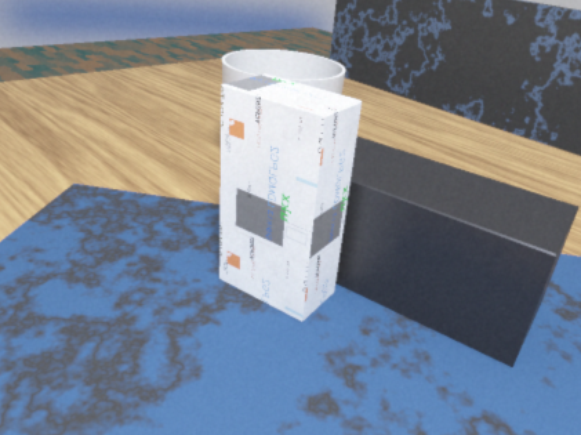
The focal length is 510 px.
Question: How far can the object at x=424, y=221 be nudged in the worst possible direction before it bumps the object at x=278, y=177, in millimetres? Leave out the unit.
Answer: 8

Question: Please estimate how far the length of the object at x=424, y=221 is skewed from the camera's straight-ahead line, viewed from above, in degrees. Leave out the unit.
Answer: 56

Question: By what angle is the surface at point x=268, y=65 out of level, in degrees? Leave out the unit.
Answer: 87

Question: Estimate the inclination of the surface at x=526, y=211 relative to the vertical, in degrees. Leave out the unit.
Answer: 90

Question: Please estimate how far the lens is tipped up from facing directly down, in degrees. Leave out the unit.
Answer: 60

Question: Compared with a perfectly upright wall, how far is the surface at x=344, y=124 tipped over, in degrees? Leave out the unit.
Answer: 0

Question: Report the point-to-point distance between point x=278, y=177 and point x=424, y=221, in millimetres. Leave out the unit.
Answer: 75

